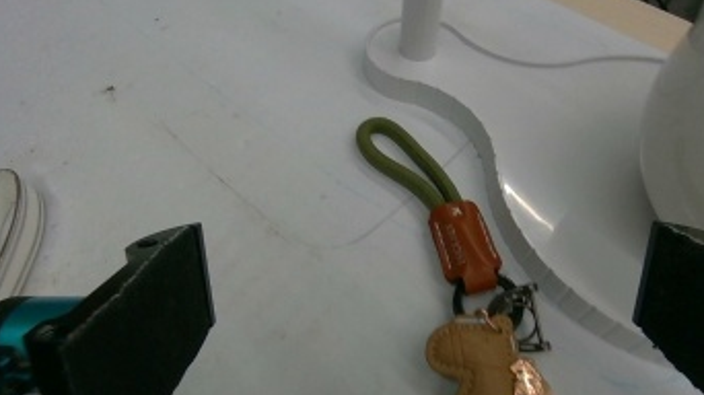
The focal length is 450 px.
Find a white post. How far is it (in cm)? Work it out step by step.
Pixel: (418, 31)
Endpoints: (401, 16), (438, 19)
Span in pixels = √((438 − 401)² + (19 − 16)²) = 37 px
Physical span ≈ 1.8 cm
Depth = focal length × physical span / span in pixels = 450 × 1.8 / 37 = 21.9 cm
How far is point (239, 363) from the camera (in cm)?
16.6
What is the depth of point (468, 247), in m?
0.179
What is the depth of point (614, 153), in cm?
20.7
